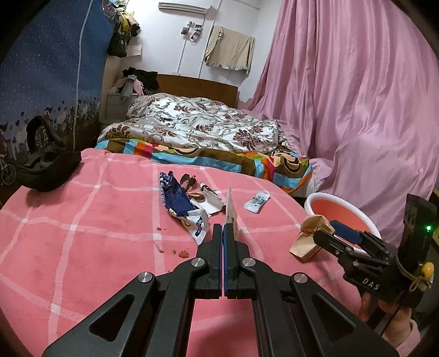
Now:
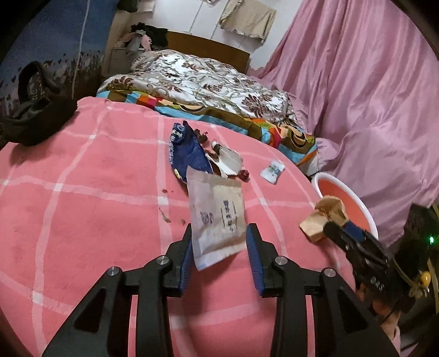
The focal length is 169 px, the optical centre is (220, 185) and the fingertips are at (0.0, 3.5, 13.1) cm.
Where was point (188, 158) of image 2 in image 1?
[175, 202]
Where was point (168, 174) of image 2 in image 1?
[162, 215]
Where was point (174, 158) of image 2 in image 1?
[166, 201]
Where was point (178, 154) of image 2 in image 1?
[168, 198]
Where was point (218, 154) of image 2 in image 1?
[204, 195]
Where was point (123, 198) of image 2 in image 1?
[124, 236]
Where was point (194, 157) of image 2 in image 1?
[179, 202]
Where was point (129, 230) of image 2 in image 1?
[130, 261]
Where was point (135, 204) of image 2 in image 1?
[134, 240]
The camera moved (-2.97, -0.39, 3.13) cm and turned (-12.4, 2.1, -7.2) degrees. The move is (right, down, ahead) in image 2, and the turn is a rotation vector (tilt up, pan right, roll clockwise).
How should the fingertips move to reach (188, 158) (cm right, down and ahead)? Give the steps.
In image 1: (175, 202)
Lens distortion: too large to triangulate
Depth by eye: about 18.8 cm
Right of the camera = (x - centre x) * depth / focal length = (188 - 220) * 18.8 / 169 = -3.6 cm
Down from the camera = (y - centre y) * depth / focal length = (158 - 185) * 18.8 / 169 = -3.0 cm
From the fingertips = (right, down, depth) - fingertips = (-3.6, -3.0, 18.8) - (0.0, 3.5, 13.1) = (-3.6, -6.5, 5.7) cm
Between the fingers? no
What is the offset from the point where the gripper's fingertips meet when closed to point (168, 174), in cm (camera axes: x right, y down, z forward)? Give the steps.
In image 1: (162, 215)
Lens distortion: too large to triangulate
Depth by eye: about 17.4 cm
Right of the camera: about -5.5 cm
Down from the camera: about -1.2 cm
From the fingertips = (right, down, depth) - fingertips = (-5.5, -1.2, 17.4) - (0.0, 3.5, 13.1) = (-5.5, -4.7, 4.3) cm
Between the fingers? no
